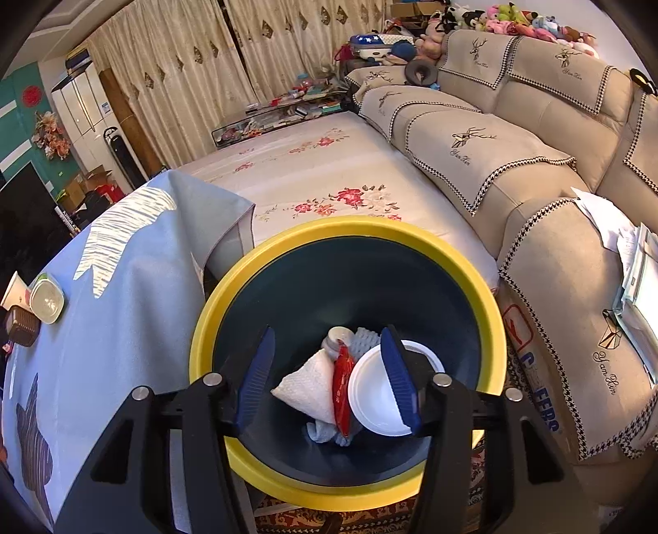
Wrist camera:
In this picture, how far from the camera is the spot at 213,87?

1.868m, roughly.

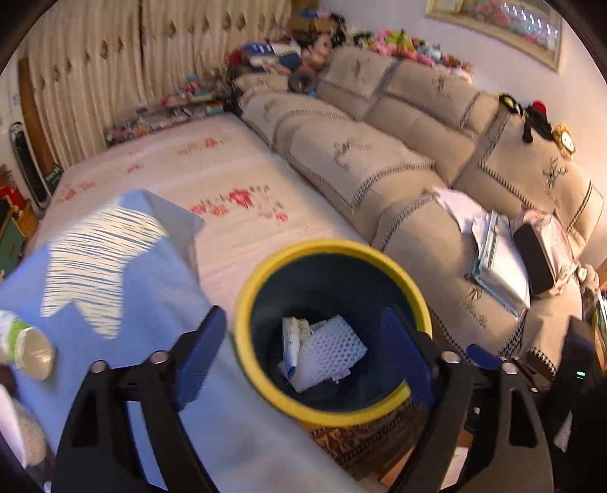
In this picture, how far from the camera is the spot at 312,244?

0.303m, roughly.

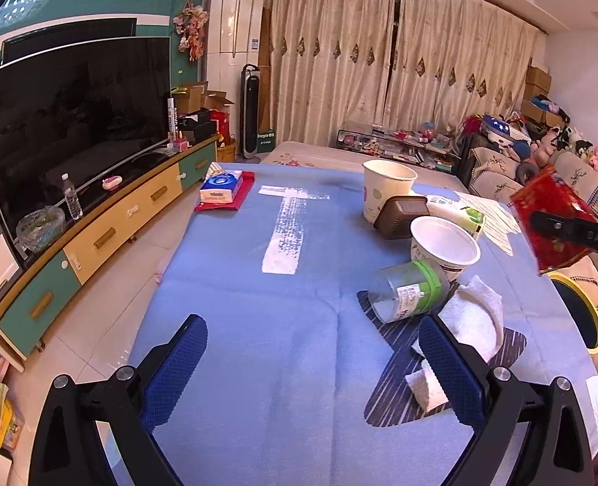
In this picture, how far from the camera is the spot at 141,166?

1.392m, roughly.

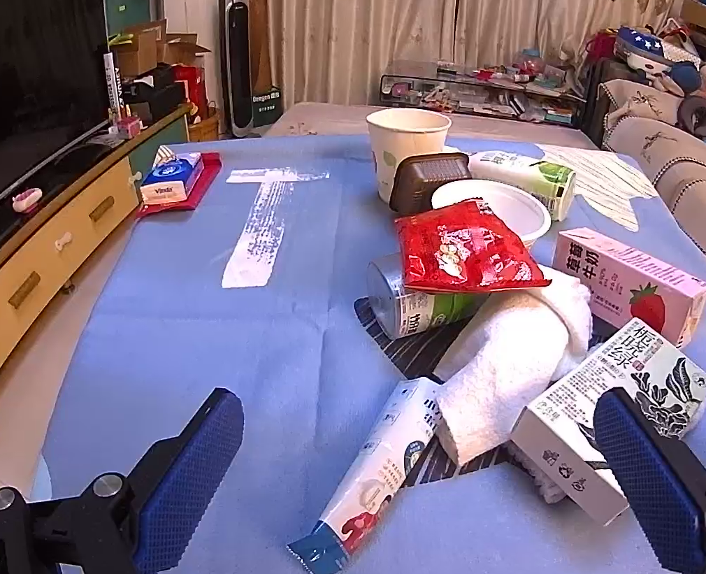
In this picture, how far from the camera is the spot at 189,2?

1.964m, roughly.

